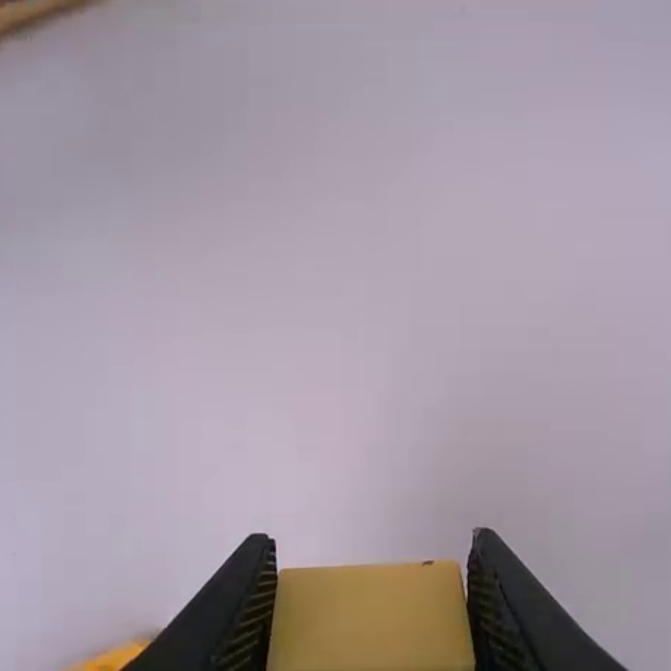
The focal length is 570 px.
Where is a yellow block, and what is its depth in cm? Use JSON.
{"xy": [372, 617], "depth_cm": 8.8}
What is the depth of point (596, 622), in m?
0.203
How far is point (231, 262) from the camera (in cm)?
25.2
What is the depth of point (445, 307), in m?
0.238
